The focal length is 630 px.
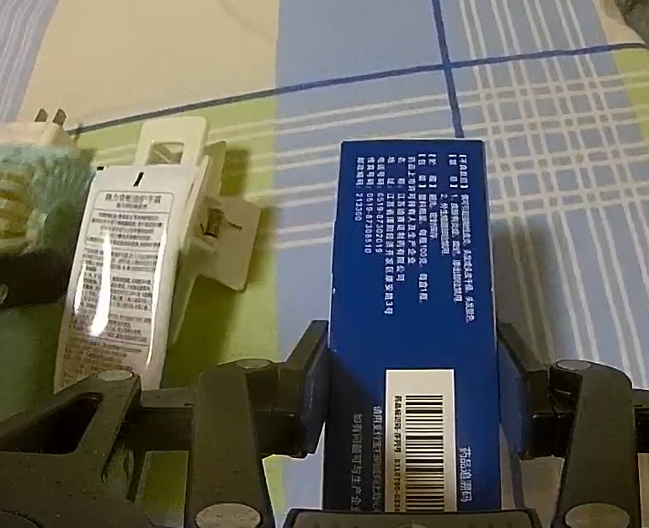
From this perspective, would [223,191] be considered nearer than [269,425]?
No

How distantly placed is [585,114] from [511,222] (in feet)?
0.20

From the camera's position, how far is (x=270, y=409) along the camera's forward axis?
100mm

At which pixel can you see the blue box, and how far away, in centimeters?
[414,269], 13.7 centimeters

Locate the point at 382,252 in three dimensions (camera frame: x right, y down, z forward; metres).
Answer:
(0.013, -0.003, 0.140)

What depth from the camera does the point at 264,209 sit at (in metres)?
0.25

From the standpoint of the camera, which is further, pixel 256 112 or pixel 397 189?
pixel 256 112

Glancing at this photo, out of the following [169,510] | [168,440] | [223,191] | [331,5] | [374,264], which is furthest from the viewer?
[331,5]

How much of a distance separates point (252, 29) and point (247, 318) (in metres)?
0.15

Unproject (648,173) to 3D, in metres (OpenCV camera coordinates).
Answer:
(0.125, -0.033, 0.219)

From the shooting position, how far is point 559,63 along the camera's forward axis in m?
0.25

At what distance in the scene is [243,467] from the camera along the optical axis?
0.237 ft

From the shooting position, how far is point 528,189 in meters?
0.23

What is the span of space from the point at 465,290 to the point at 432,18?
18.4cm

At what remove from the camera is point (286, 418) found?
10.0cm

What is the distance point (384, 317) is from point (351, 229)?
0.073 feet

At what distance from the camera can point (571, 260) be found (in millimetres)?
214

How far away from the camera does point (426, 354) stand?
0.13m
